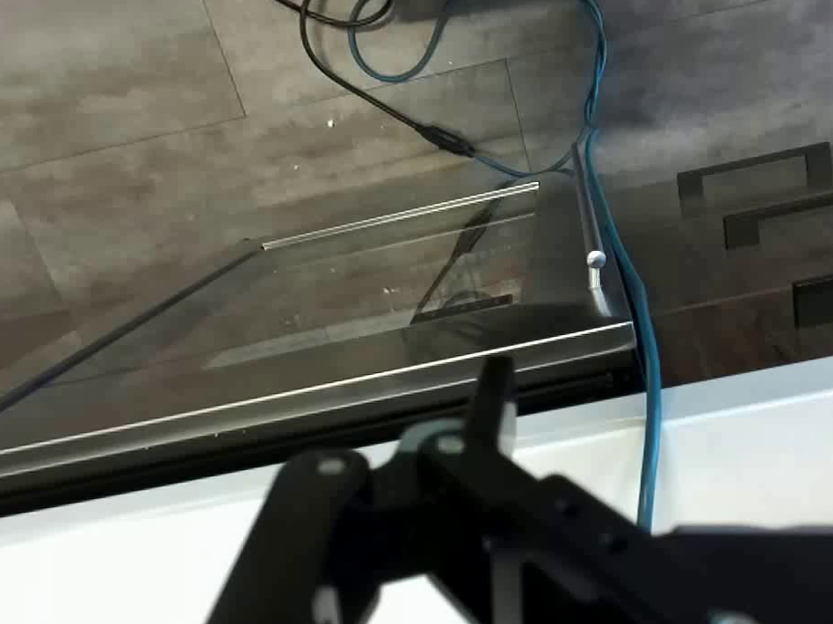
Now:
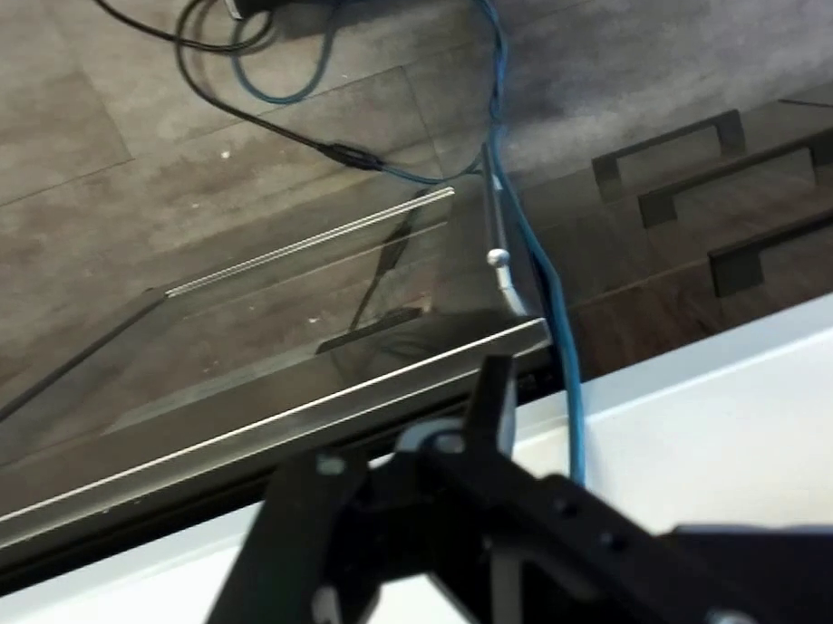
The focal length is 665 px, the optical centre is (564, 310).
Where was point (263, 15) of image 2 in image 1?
out of view
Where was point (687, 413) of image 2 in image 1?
[759, 433]
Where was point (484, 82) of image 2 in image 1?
[582, 85]
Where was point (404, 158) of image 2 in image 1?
[495, 147]
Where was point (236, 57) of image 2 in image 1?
[353, 33]
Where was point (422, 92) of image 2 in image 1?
[521, 87]
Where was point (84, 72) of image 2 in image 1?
[215, 31]
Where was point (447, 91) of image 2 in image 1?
[545, 88]
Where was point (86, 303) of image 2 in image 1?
[184, 245]
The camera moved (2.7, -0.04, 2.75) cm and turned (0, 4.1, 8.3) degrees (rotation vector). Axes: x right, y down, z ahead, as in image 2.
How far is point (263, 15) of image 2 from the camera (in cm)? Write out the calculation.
Match in image 1: out of view, so can't triangulate
Estimated depth: about 104.8 cm
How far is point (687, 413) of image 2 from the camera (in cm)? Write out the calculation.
Match in image 1: (759, 433)
Lens distortion: small
Without the rotation = (759, 433) rotated by (0, -4.1, -8.3) degrees = (724, 405)
Shift in x = 724 - 687 = 37 px
Pixels from centre = 724 - 564 = 160 px
Depth = (focal length * move right - pixels from centre * move ahead) / shift = (665 * 2.7 - 160 * 2.75) / 37 = (1795.5 - 440) / 37 = 1355.5 / 37 = 36.6 cm
